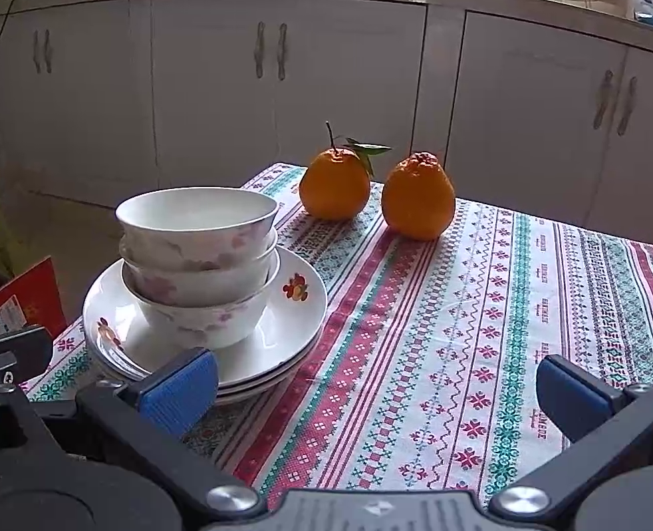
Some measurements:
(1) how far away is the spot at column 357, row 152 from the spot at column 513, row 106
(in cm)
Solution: 68 centimetres
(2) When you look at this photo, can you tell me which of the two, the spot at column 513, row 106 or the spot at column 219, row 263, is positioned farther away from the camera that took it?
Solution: the spot at column 513, row 106
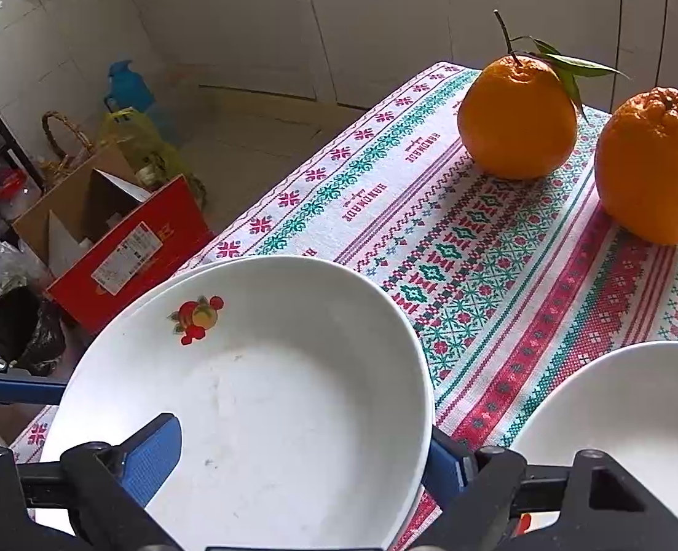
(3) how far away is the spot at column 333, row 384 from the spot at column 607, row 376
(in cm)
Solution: 12 centimetres
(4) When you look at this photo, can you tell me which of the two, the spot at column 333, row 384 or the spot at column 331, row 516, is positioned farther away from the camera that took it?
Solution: the spot at column 333, row 384
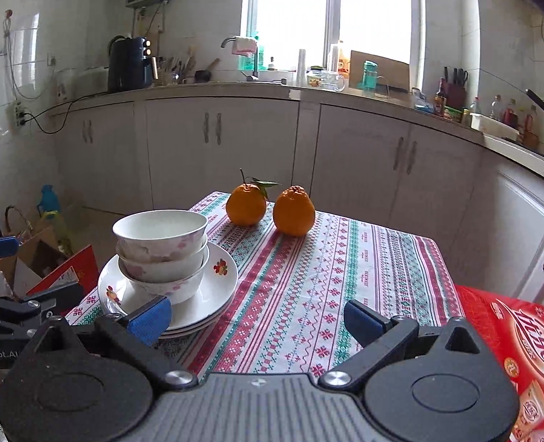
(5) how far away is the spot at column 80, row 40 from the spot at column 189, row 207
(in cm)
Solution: 158 centimetres
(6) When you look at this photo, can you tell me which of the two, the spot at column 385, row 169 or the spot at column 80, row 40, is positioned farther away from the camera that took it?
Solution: the spot at column 80, row 40
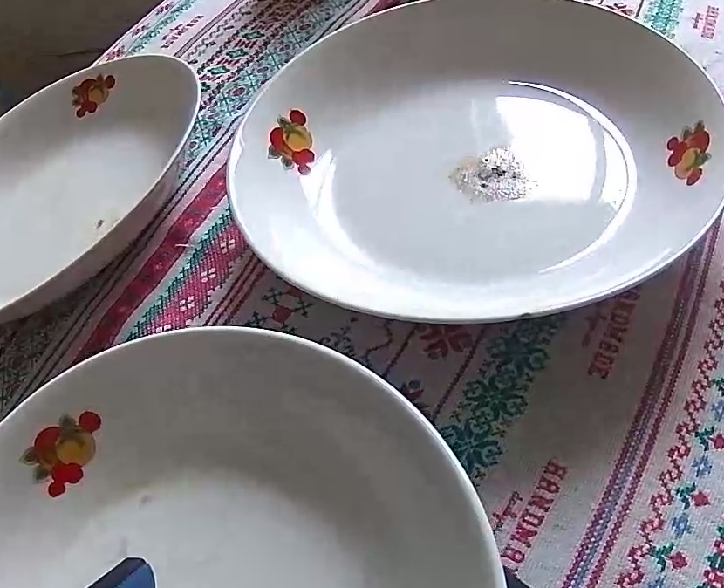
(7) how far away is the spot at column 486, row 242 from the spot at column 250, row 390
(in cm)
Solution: 10 centimetres
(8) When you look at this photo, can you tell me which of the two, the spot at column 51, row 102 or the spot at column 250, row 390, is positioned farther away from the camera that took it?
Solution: the spot at column 51, row 102
